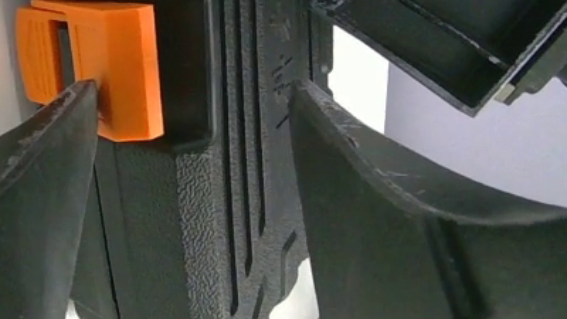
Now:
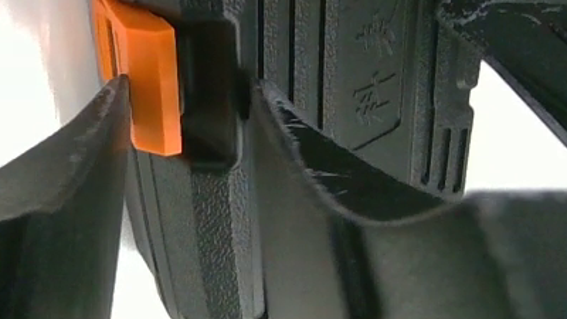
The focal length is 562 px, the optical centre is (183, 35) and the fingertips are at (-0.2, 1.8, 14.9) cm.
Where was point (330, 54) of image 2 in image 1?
[261, 35]
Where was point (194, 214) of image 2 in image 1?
[177, 202]
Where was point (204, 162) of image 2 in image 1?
[184, 143]
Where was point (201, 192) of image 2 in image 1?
[186, 174]
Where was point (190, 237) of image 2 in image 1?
[170, 231]
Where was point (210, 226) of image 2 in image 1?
[194, 210]
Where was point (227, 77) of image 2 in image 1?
[204, 53]
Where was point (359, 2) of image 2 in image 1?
out of view
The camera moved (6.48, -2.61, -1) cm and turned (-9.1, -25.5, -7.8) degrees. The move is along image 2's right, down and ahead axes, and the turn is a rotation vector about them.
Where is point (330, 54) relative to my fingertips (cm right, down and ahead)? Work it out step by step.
Match in image 1: (261, 35)
Lens distortion: small
Without the rotation = (261, 35) rotated by (9.1, 25.5, 7.8) degrees = (562, -32)
Parallax in x = 562 - 330 = 232 px
Pixels from centre = 562 - 183 = 379 px
Depth = (focal length * move right - pixels from centre * move ahead) / parallax = (562 * 6.48 - 379 * (-1)) / 232 = (3641.76 - (-379)) / 232 = 4020.76 / 232 = 17.3 cm
Right of the camera = (x - centre x) * depth / focal length = (330 - 183) * 17.3 / 562 = 4.5 cm
Down from the camera = (y - centre y) * depth / focal length = (54 - 35) * 17.3 / 562 = 0.6 cm
Offset = (right, down, depth) - fingertips = (4.5, 0.6, 17.3) - (-0.2, 1.8, 14.9) = (4.7, -1.2, 2.4) cm
Between the fingers? no
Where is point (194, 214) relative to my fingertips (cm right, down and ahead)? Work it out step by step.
Match in image 1: (177, 202)
Lens distortion: small
Without the rotation = (177, 202) rotated by (9.1, 25.5, 7.8) degrees = (420, 133)
Parallax in x = 420 - 194 = 226 px
Pixels from centre = 420 - 183 = 237 px
Depth = (focal length * move right - pixels from centre * move ahead) / parallax = (562 * 6.48 - 237 * (-1)) / 226 = (3641.76 - (-237)) / 226 = 3878.76 / 226 = 17.2 cm
Right of the camera = (x - centre x) * depth / focal length = (194 - 183) * 17.2 / 562 = 0.3 cm
Down from the camera = (y - centre y) * depth / focal length = (214 - 35) * 17.2 / 562 = 5.5 cm
Offset = (right, down, depth) - fingertips = (0.3, 5.5, 17.2) - (-0.2, 1.8, 14.9) = (0.5, 3.7, 2.3) cm
Between the fingers? no
